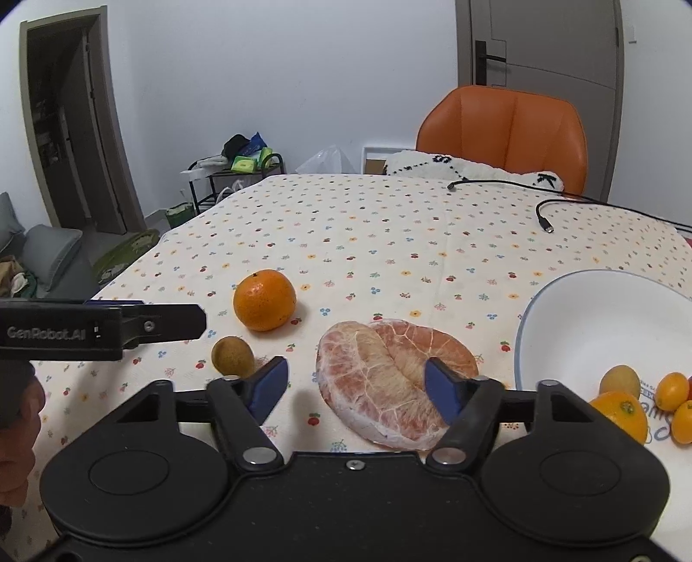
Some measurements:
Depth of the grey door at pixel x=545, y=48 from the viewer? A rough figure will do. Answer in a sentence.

In this image, the depth of the grey door at pixel x=545, y=48 is roughly 102 centimetres.

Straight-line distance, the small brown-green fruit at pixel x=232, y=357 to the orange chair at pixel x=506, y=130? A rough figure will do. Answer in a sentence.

The direct distance between the small brown-green fruit at pixel x=232, y=357 and the orange chair at pixel x=506, y=130 works out to 88 centimetres.

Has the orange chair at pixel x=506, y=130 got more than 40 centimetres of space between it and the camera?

Yes

